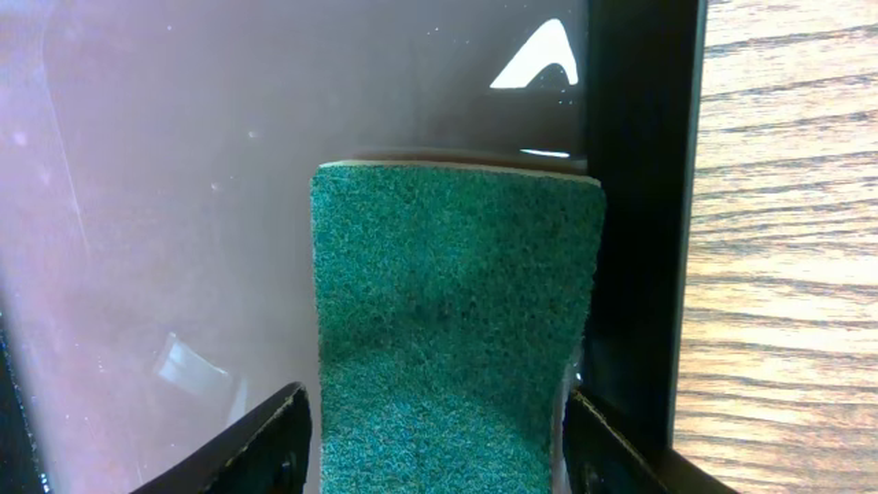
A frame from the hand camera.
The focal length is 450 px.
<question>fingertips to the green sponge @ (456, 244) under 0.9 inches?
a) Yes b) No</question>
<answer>b</answer>
